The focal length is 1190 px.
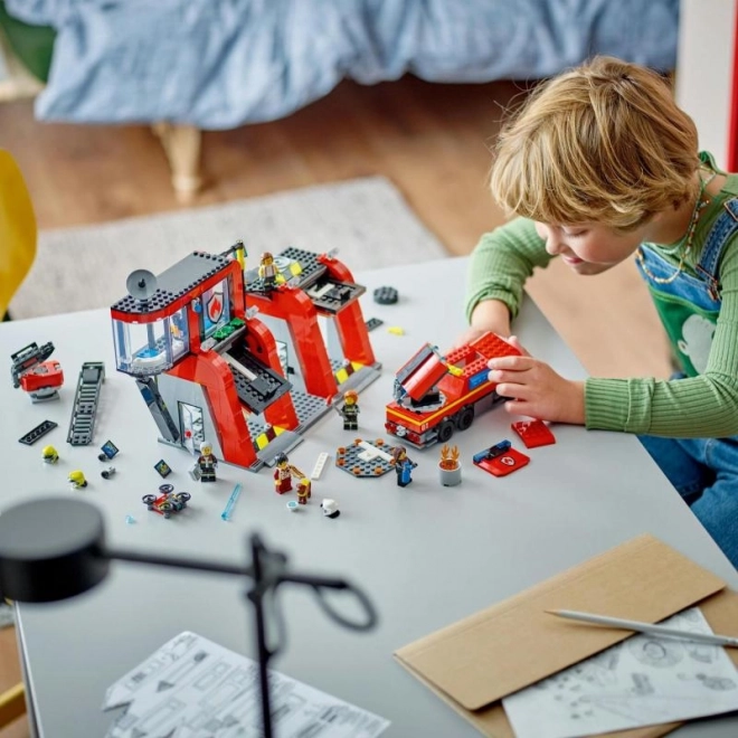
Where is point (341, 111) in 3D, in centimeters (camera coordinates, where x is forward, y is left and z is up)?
(340, 8, 74)

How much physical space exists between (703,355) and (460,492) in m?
0.48

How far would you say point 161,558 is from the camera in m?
0.61

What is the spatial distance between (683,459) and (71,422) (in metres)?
0.76

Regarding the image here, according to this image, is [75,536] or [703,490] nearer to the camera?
[75,536]

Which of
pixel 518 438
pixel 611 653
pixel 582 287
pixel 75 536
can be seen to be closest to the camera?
pixel 75 536

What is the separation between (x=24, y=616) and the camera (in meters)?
1.04

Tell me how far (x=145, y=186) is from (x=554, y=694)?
7.73 ft

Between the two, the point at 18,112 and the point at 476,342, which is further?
the point at 18,112

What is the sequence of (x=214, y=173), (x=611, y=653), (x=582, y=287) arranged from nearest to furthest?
1. (x=611, y=653)
2. (x=582, y=287)
3. (x=214, y=173)

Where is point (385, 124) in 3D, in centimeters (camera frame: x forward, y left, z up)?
(334, -5, 68)

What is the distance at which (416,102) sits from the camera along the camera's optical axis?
3451 millimetres

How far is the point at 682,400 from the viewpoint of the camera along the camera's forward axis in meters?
1.25

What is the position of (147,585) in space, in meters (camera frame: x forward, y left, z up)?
(1.07, 0.20, -0.19)

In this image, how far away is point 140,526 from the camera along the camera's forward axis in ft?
3.73

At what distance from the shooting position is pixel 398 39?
2986mm

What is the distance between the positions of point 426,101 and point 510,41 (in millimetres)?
508

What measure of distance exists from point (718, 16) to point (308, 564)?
169 centimetres

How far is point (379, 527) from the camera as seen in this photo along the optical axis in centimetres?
113

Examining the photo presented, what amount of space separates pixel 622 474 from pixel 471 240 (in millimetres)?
1635

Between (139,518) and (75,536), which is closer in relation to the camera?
(75,536)

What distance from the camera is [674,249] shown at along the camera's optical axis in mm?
1386

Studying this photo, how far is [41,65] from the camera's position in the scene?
121 inches
